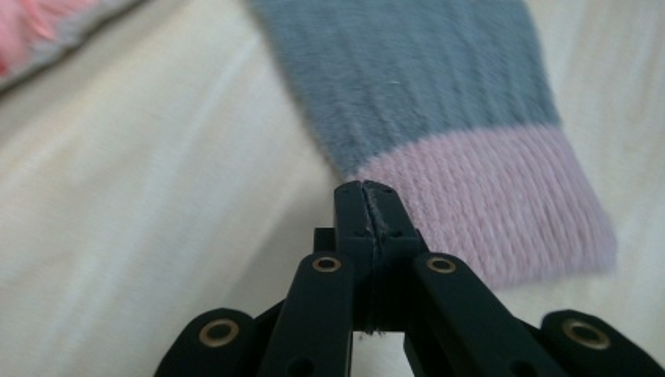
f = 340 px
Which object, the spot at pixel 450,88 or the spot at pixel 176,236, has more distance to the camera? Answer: spot at pixel 450,88
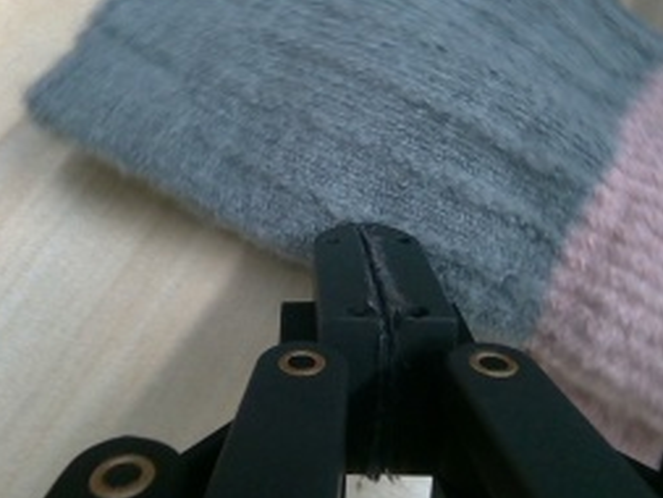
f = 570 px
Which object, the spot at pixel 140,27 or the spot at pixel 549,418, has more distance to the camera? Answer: spot at pixel 140,27
